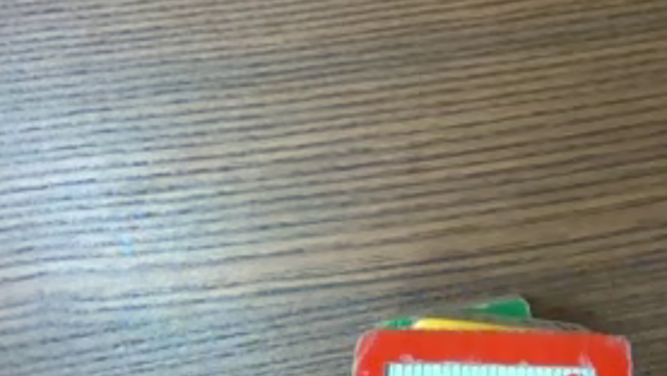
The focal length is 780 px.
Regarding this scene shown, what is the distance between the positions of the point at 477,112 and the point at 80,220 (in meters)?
0.095

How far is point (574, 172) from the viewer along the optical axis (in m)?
0.174

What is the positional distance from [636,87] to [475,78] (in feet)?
0.123

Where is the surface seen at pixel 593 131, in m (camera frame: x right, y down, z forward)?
(0.060, -0.013, 0.174)

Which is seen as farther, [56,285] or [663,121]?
[56,285]

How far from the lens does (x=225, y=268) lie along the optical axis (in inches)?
7.36

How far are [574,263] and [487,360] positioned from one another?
0.311 ft

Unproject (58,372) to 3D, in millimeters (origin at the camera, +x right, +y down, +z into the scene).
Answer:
(-61, 42, 192)

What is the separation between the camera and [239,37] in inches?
7.56

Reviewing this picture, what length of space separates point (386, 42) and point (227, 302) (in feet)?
0.230

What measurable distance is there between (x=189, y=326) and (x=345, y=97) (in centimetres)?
6.3

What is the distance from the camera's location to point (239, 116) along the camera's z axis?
0.624 feet

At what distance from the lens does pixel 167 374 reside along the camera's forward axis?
0.187 metres

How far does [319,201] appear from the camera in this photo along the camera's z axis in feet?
0.605

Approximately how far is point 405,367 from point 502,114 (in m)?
0.104

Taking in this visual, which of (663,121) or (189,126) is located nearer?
(663,121)

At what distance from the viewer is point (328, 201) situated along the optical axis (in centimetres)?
18.4

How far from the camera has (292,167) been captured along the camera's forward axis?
0.186 meters

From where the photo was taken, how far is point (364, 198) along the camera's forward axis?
0.598 ft

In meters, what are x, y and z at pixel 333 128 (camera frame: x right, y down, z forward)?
(0.001, -0.014, 0.186)
